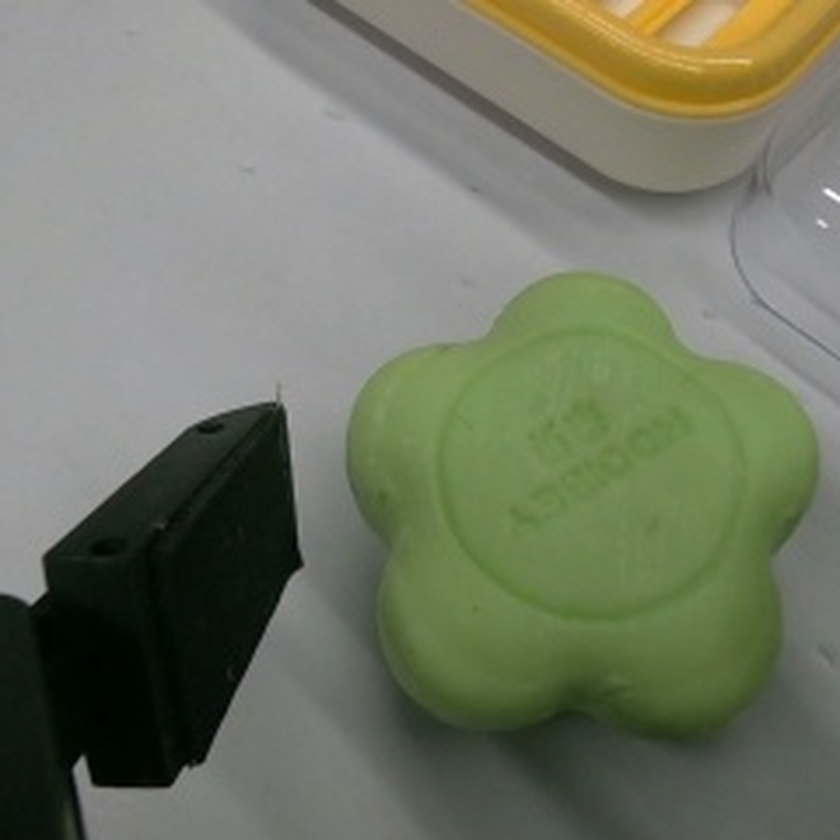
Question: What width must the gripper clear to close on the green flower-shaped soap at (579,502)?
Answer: Roughly 5.9 cm.

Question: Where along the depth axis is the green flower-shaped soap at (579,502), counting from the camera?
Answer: Roughly 9.3 cm from the viewpoint.

